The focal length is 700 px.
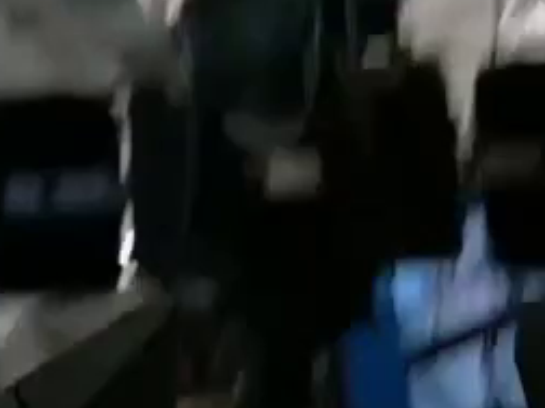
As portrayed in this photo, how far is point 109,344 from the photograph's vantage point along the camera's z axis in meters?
0.09

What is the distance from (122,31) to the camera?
2.88 m

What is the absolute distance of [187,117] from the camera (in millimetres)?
192

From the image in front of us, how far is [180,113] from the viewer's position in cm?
19.2

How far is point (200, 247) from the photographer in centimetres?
19.1

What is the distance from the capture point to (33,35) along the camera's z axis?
2.76m

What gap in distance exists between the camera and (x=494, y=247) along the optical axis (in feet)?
0.63

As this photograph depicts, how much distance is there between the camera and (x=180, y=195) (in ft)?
0.63

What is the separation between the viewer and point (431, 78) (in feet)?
0.62
